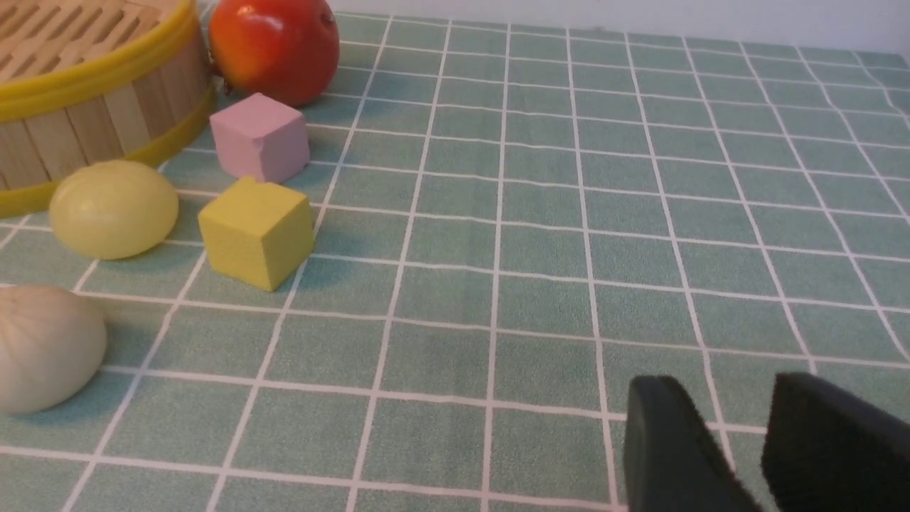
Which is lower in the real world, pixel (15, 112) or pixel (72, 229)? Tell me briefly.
The one that's lower is pixel (72, 229).

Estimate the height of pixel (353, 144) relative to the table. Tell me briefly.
Relative to the table, the height of pixel (353, 144) is 0.0cm.

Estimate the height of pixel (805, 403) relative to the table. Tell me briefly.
Measured up from the table, pixel (805, 403) is at 13.8cm.

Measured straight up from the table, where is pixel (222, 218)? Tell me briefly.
Measured up from the table, pixel (222, 218) is at 3.4cm.

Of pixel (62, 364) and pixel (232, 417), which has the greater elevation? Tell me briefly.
Of pixel (62, 364) and pixel (232, 417), pixel (62, 364) is higher.

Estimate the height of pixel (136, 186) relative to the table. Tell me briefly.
Pixel (136, 186) is 3.2cm above the table.

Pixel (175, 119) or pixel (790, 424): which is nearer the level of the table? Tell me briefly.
Of pixel (175, 119) and pixel (790, 424), pixel (175, 119) is lower.

